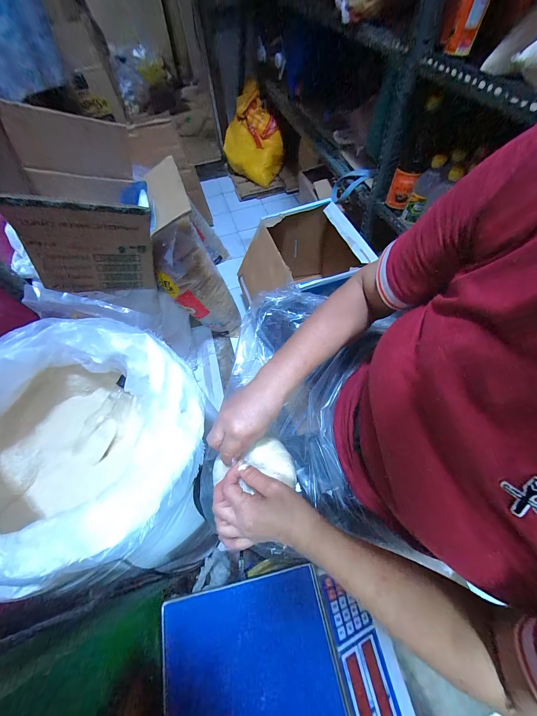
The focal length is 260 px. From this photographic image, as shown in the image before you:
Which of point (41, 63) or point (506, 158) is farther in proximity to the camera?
point (41, 63)

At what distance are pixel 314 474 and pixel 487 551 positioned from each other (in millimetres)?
250

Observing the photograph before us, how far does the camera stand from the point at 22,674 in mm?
312

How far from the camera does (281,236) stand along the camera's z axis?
967 millimetres

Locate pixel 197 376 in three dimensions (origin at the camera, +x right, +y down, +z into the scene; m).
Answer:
(-0.273, 0.073, 1.007)

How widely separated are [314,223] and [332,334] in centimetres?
77.3

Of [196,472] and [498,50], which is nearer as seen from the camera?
[196,472]

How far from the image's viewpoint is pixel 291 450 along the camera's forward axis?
468 mm

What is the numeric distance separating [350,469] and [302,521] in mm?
123

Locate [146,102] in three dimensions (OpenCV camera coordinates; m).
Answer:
(-0.722, -1.512, 1.544)

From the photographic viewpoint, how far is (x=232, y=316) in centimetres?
102.3

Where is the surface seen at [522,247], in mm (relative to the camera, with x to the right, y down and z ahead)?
(175, -76, 180)

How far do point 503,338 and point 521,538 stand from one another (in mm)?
132

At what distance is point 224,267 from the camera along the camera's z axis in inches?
50.24

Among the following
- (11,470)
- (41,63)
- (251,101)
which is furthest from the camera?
(251,101)

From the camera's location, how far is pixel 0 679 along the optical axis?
0.30 metres

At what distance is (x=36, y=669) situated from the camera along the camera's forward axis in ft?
1.04

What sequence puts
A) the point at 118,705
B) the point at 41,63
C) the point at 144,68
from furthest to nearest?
the point at 144,68 → the point at 41,63 → the point at 118,705

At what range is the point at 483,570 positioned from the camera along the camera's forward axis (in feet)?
0.66

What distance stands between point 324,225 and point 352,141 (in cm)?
35.2

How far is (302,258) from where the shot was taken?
1.12 meters

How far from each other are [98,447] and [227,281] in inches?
37.87

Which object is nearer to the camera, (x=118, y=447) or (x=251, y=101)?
(x=118, y=447)
